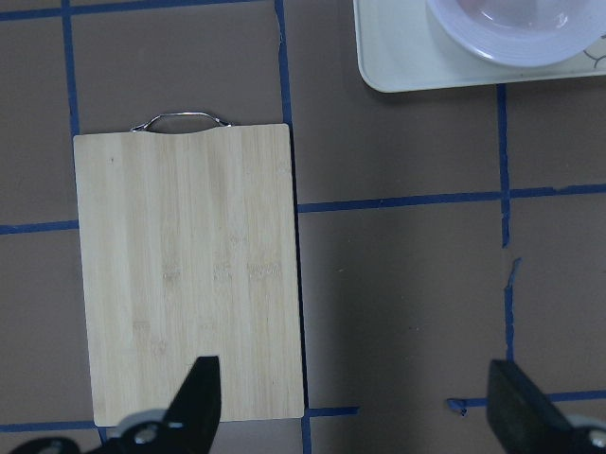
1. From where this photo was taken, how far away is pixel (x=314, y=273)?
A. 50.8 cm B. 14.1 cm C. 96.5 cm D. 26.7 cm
A
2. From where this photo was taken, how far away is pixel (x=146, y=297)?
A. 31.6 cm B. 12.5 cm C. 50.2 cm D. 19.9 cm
C
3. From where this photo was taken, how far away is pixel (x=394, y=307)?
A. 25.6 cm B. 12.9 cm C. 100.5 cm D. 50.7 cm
D
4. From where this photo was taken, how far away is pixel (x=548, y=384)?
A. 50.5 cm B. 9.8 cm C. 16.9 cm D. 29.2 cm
A
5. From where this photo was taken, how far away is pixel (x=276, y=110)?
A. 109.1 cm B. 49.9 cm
B
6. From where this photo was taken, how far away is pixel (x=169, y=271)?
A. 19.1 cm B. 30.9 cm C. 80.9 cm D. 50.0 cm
D
